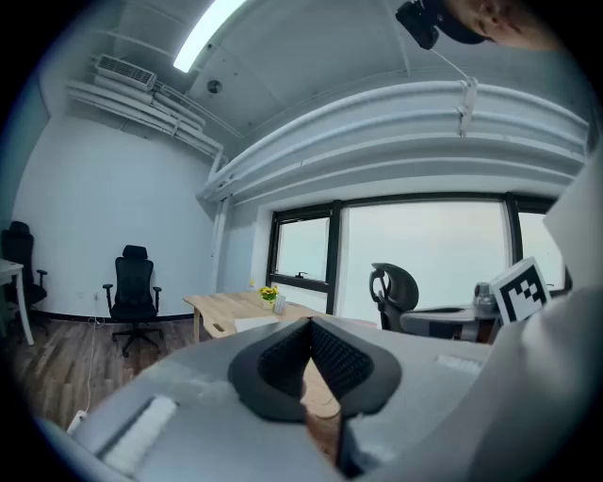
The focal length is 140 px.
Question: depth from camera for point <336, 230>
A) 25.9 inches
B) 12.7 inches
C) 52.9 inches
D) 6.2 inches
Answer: C

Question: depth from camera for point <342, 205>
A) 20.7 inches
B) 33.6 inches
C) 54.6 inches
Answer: C

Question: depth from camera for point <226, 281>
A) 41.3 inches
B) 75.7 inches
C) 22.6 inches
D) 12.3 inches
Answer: B

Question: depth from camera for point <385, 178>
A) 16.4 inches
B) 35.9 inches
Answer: B

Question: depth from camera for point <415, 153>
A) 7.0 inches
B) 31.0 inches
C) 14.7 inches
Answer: B

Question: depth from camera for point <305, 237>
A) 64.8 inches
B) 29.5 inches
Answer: A

